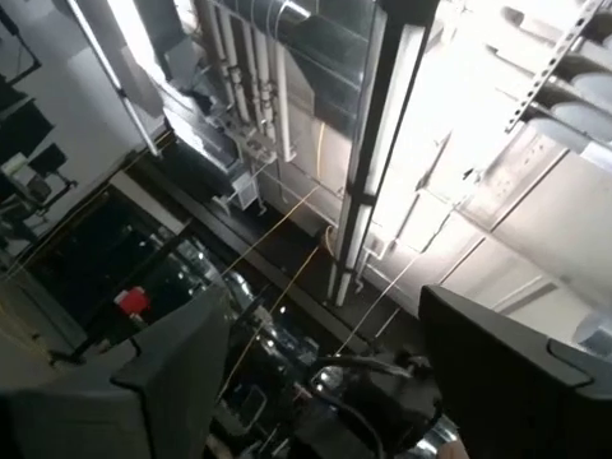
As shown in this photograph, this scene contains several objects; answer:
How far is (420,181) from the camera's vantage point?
3069 mm

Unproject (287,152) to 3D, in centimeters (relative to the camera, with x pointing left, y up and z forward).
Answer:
(18.4, 76.1, 409.6)

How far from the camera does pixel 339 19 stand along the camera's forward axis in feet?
6.008

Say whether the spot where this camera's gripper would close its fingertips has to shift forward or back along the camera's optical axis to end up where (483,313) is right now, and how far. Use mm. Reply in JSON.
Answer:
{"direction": "back", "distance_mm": 21}

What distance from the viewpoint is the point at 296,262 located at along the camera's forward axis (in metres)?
5.163

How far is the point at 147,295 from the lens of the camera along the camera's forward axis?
15.742 feet

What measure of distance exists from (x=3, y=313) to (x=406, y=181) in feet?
12.795

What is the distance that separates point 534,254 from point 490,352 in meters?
3.150

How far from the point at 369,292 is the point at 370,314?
26.7cm

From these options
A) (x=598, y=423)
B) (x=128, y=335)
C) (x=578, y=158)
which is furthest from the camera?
(x=128, y=335)

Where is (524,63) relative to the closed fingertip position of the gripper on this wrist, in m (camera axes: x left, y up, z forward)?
(-0.769, 0.611, 1.375)

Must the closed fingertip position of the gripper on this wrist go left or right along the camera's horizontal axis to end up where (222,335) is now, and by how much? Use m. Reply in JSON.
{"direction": "left", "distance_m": 0.026}

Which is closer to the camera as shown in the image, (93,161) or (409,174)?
(409,174)

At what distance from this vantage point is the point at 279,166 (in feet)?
15.253

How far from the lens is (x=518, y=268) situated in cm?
305.3

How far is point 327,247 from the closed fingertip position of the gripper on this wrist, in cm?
514.1

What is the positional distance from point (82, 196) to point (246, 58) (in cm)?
298.5

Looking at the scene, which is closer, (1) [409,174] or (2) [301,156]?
(1) [409,174]

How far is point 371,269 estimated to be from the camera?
4.780m

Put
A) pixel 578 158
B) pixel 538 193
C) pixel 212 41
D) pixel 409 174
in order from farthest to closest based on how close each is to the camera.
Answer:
1. pixel 212 41
2. pixel 409 174
3. pixel 538 193
4. pixel 578 158

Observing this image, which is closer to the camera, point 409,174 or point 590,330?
point 590,330

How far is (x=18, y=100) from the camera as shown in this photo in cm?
377.7

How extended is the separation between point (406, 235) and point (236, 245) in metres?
2.263

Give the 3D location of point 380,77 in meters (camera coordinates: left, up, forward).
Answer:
(-0.286, 0.586, 1.601)

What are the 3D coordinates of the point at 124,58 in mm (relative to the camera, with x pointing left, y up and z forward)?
(1831, 1728, 4100)

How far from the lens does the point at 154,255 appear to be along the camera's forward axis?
198.95 inches

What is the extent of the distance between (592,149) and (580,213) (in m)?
1.006
